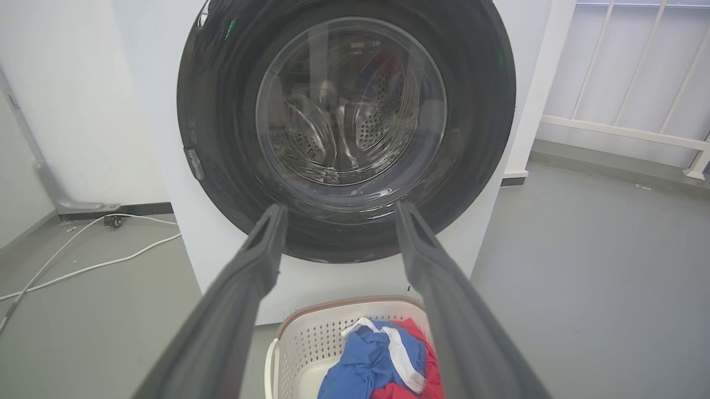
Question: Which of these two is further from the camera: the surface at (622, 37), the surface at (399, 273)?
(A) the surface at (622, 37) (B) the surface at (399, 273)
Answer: A

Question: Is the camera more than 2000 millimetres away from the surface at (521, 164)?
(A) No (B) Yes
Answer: A

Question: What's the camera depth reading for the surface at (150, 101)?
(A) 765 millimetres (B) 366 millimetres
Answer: B

